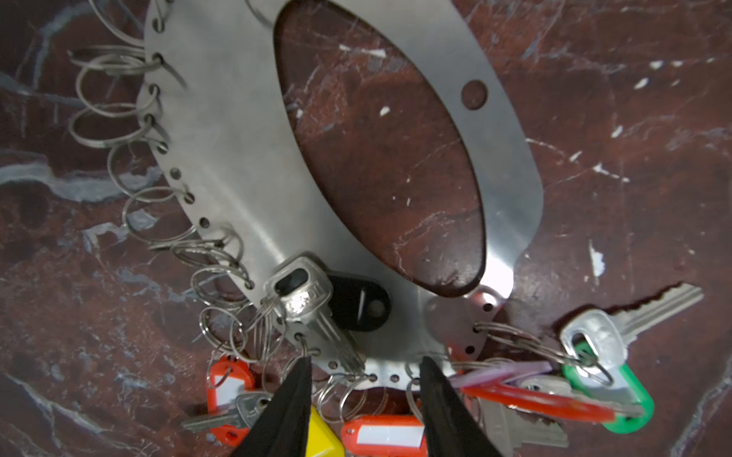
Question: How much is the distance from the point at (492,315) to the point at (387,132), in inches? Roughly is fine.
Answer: 3 inches

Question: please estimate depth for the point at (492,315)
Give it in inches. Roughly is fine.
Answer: 4 inches

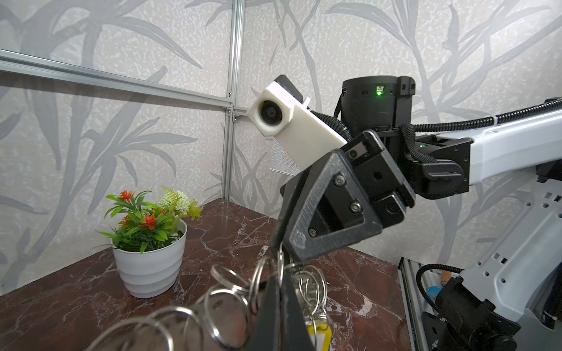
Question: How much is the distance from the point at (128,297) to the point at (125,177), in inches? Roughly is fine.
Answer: 11 inches

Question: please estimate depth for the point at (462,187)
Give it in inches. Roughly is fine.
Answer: 9 inches

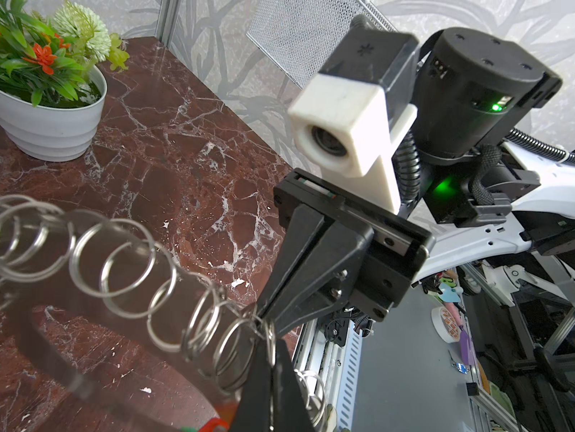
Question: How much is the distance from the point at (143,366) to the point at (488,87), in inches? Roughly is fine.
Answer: 16 inches

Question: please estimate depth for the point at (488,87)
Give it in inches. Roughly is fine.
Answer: 5 inches

